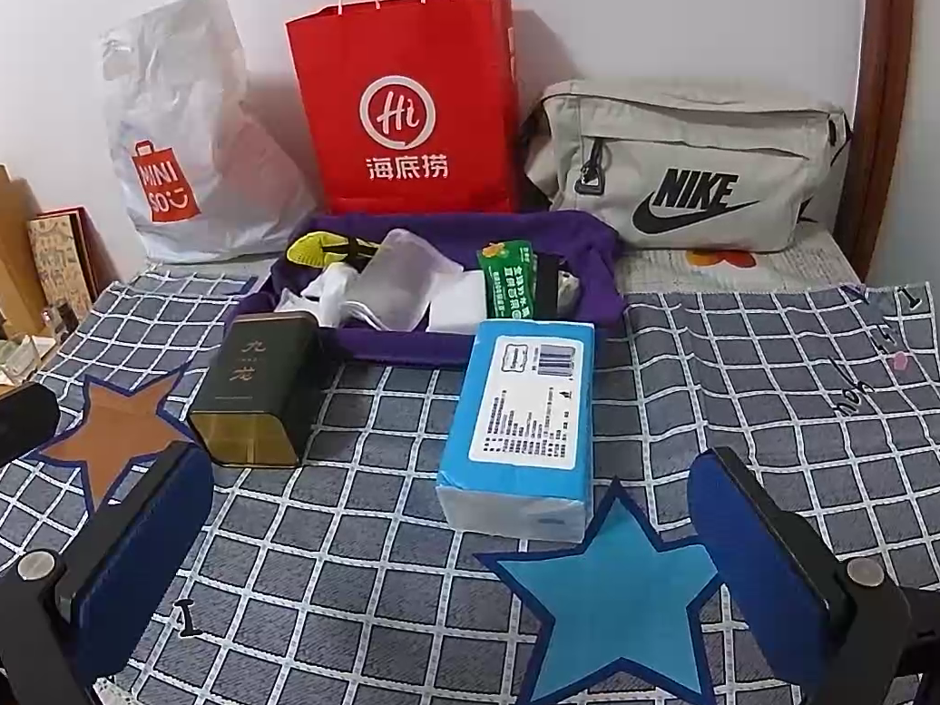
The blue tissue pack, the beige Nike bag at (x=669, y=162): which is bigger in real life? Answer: the beige Nike bag
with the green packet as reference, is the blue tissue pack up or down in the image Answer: down
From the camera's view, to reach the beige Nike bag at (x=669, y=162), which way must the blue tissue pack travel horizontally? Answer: right
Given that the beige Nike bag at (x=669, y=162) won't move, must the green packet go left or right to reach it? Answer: right
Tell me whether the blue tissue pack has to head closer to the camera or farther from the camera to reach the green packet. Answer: farther
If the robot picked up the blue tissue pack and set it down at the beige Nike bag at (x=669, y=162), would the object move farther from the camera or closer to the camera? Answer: farther
